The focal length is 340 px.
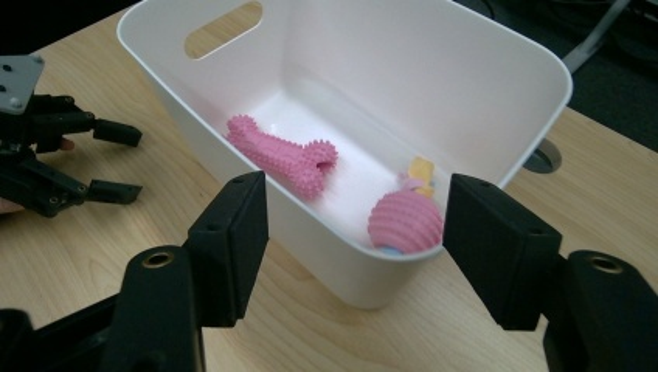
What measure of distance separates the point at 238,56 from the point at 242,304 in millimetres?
298

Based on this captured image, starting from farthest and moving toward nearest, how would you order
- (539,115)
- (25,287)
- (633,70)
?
(633,70)
(25,287)
(539,115)

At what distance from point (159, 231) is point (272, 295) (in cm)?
12.2

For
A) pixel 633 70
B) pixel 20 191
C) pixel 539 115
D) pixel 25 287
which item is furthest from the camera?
pixel 633 70

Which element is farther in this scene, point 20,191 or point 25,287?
point 25,287

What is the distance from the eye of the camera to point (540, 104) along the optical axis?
0.713 feet

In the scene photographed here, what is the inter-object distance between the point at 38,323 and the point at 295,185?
23.3 centimetres

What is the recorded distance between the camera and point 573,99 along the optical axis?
129.3 cm

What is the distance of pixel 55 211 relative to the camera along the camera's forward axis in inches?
10.40

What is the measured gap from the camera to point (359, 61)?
0.328 m

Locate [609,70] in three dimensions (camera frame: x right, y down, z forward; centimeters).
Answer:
(115.0, -47.3, 137.2)

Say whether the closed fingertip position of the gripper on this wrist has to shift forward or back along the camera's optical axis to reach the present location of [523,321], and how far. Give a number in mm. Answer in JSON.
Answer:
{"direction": "back", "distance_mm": 38}

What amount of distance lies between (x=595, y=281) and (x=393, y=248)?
0.204 metres

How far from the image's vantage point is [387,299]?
229mm

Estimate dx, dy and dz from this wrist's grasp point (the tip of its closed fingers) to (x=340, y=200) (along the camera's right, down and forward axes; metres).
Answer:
(0.003, 0.007, 0.203)

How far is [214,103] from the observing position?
13.19 inches

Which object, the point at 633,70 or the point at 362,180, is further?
the point at 633,70

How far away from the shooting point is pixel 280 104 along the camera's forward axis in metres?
0.378

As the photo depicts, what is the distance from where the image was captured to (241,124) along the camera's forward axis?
0.325 meters

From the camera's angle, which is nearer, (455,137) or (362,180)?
(455,137)

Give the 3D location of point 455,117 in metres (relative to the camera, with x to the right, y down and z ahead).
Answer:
(0.108, -0.058, 0.285)

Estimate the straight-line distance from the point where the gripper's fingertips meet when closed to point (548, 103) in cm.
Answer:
17.2

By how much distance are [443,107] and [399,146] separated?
64mm

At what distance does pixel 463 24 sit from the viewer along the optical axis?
9.26 inches

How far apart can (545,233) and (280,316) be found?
0.235 m

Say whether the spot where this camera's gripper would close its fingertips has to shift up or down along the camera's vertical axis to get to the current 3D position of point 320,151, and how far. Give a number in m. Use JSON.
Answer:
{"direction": "up", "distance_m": 0.038}

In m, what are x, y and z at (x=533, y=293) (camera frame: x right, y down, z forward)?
(0.044, 0.023, 0.072)
